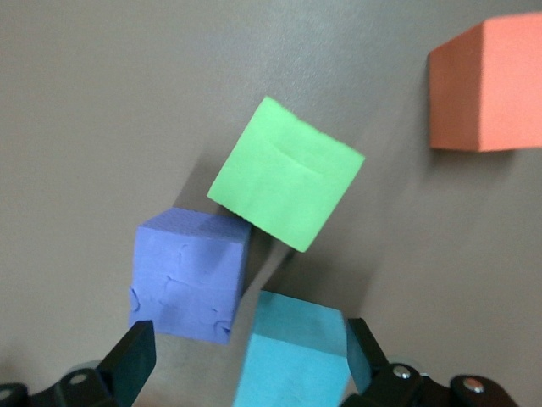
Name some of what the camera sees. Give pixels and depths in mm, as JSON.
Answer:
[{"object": "purple block", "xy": [190, 270], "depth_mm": 179}, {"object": "teal block", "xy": [296, 355], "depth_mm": 187}]

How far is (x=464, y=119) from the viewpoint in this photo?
6.87 inches

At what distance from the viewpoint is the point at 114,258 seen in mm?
242

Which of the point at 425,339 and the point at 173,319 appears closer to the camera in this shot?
the point at 173,319

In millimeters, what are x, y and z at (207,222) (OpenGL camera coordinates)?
(-41, -11, -209)

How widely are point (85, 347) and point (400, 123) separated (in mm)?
289

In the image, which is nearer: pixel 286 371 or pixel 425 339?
pixel 286 371

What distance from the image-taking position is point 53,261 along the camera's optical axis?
244mm

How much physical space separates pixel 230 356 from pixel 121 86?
21.2cm

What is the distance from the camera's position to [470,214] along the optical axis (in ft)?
0.745

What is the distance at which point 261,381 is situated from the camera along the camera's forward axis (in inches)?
7.48

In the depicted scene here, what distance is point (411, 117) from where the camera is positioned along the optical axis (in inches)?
8.53

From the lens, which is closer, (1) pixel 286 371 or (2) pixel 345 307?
(1) pixel 286 371

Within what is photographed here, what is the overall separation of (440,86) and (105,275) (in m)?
0.264

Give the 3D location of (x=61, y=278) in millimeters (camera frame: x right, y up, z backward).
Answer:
(-161, -56, -247)

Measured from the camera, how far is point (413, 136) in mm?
219

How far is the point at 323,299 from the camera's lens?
0.243 m

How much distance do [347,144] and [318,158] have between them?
0.066m
